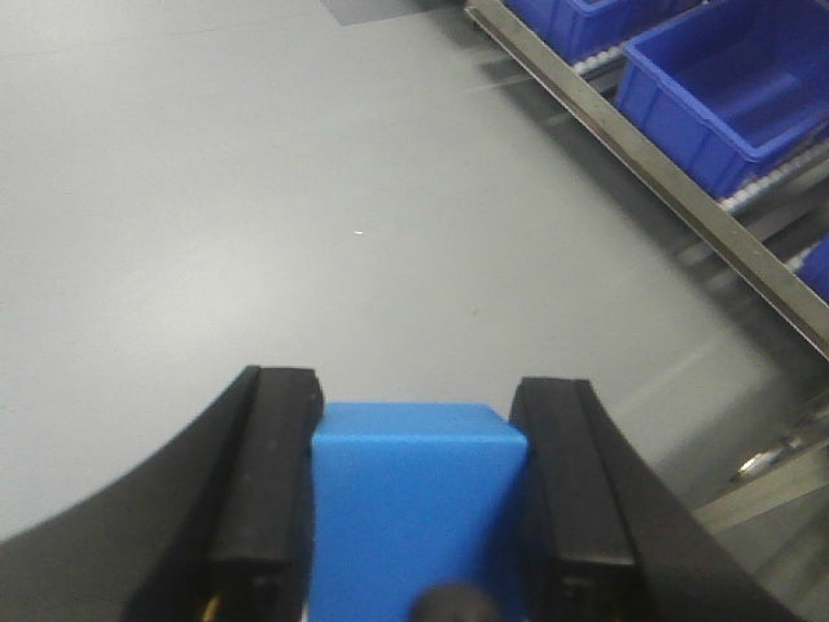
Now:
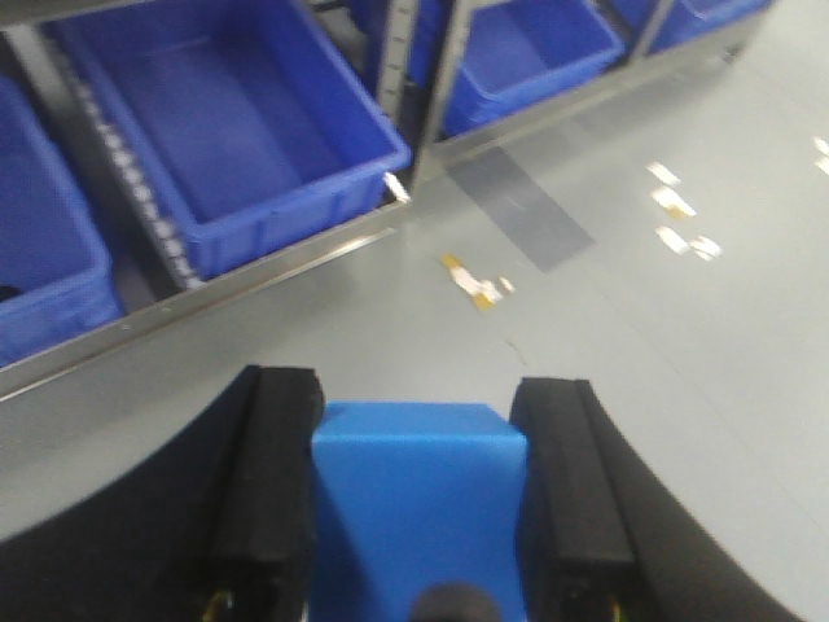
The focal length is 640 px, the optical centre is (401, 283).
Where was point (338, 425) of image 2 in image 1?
on the gripper
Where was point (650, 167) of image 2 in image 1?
hidden
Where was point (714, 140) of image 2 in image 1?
hidden
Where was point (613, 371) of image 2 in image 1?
[534, 256]
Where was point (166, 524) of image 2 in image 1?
on the gripper
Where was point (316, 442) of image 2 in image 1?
on the gripper
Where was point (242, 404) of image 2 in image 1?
on the gripper
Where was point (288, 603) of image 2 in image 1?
on the gripper
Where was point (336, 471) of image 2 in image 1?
moved
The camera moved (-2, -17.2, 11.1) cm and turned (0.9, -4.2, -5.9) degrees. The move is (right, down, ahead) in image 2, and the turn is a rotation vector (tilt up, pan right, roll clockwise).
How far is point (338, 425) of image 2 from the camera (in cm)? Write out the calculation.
Match in image 1: it moves with the camera, so can't triangulate
Depth by eye ~ 10.8 cm
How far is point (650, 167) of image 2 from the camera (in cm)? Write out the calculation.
Match in image 1: hidden, so can't triangulate
Depth by eye ~ 167.7 cm
